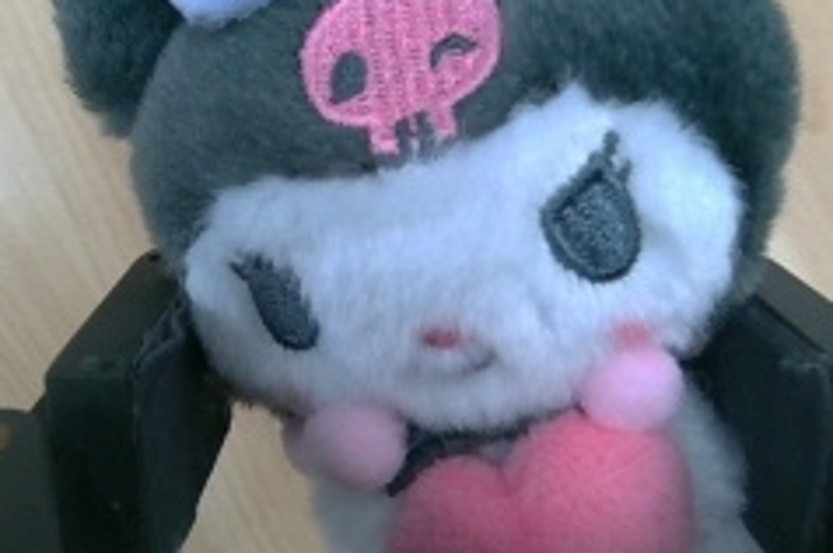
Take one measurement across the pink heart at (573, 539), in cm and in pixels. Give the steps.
Physical span ≈ 2.9 cm
Edge pixels: (390, 539), (687, 539)
Span in the image = 687 − 390 = 297 px
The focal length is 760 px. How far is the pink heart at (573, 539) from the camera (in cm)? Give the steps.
Distance = focal length × physical span ÷ span in the image = 760 × 2.9 ÷ 297 = 7.4 cm
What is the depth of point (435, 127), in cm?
6.8
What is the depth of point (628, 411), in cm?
7.4
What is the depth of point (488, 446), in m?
0.08
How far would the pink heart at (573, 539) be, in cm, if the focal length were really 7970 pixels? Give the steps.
Distance = focal length × physical span ÷ span in the image = 7970 × 2.9 ÷ 297 = 77.8 cm
